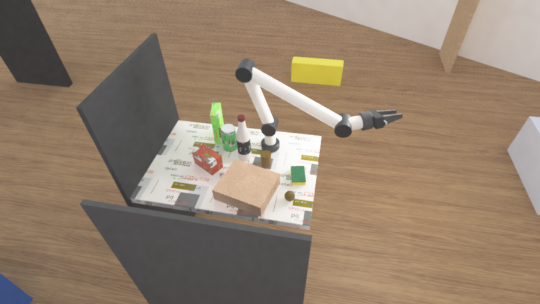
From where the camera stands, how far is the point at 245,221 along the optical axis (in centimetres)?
206.6

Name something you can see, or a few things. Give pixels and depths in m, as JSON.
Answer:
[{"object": "cylinder", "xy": [266, 158], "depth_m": 1.409}, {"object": "ball", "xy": [289, 195], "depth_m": 1.285}, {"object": "bottle", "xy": [243, 140], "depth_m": 1.390}, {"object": "box", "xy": [207, 159], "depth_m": 1.388}]

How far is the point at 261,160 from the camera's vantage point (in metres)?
1.425

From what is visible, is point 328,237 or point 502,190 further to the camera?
point 502,190

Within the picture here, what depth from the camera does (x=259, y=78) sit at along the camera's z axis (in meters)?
1.256

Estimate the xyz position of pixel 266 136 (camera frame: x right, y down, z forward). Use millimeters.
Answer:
(-18, -69, 1474)

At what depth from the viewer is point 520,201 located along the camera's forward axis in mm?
2138

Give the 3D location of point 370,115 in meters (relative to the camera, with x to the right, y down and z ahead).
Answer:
(0.387, -0.140, 1.256)

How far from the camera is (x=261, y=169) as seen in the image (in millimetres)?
1364

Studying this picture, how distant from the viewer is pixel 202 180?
140.4 centimetres

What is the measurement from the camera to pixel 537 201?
2.071 m

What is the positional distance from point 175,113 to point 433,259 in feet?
5.348

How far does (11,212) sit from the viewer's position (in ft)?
7.063

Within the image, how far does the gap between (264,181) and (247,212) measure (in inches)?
5.49

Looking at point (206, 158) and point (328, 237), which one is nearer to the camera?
point (206, 158)

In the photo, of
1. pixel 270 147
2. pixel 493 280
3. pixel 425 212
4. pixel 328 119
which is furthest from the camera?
pixel 425 212

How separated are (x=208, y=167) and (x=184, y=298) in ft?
2.066

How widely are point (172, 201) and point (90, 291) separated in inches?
35.79
